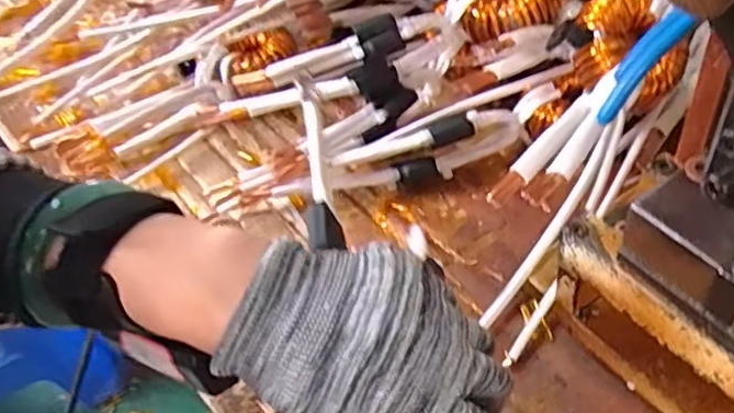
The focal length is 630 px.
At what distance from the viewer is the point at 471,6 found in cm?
47.1

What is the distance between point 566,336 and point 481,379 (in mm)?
148

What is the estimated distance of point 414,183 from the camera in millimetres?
473

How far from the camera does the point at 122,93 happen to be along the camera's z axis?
578 mm

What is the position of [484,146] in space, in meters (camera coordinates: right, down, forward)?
(0.089, -0.045, 0.468)

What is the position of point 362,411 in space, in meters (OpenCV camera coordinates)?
(-0.001, 0.077, 0.232)

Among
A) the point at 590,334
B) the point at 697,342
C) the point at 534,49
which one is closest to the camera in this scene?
the point at 697,342

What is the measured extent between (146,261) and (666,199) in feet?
0.742

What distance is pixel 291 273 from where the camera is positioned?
26.4 centimetres

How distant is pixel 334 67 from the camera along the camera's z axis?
0.472 meters

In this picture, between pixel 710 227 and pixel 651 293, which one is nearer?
pixel 710 227

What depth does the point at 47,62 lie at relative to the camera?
0.624m

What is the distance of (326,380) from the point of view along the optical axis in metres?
0.238

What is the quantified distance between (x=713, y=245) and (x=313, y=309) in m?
0.170

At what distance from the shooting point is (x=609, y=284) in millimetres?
306

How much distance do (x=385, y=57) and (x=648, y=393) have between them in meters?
0.296

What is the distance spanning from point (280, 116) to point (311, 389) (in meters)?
0.343

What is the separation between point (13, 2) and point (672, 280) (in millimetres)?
739

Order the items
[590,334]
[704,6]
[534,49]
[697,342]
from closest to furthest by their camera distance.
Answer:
[704,6]
[697,342]
[590,334]
[534,49]

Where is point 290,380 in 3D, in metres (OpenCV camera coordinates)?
(-0.029, 0.068, 0.246)

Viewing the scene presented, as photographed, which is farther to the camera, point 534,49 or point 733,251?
point 534,49

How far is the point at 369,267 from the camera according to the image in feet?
0.868

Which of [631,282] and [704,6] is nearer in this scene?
[704,6]
